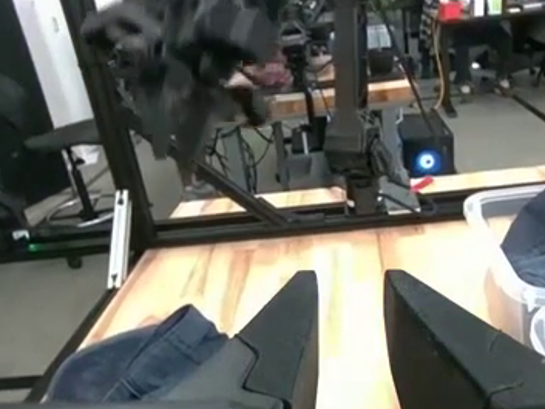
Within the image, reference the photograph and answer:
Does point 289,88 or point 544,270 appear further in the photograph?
point 289,88

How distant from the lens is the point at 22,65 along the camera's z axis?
11.072 feet

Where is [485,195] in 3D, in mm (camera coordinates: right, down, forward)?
(209, -9, 478)

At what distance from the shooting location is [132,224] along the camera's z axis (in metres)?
0.81

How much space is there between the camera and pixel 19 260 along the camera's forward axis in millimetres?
884

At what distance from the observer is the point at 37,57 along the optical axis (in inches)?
135.88

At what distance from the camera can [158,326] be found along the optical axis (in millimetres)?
527

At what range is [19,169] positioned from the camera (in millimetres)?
3194

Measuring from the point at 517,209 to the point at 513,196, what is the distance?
0.52 inches

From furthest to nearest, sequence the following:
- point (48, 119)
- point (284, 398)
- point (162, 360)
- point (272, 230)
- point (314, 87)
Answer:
point (48, 119) > point (314, 87) > point (272, 230) > point (162, 360) > point (284, 398)

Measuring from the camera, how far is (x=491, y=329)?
0.07 metres

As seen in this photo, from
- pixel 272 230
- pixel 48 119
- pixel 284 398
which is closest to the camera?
pixel 284 398

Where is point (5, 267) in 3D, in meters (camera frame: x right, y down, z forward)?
(-1.471, 0.352, 2.886)

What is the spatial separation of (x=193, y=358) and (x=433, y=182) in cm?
54.7

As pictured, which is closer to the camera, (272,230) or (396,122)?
(272,230)

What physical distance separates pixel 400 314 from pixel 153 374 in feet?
1.52

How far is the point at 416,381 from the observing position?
8.3 cm

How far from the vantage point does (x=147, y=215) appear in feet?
2.69

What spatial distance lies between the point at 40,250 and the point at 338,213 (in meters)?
0.50

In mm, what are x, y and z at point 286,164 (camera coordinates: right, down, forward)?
(93, -251, 3171)

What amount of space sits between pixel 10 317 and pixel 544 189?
97.94 inches

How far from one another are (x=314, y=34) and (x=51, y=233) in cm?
109.4

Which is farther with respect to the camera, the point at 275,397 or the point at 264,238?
the point at 264,238
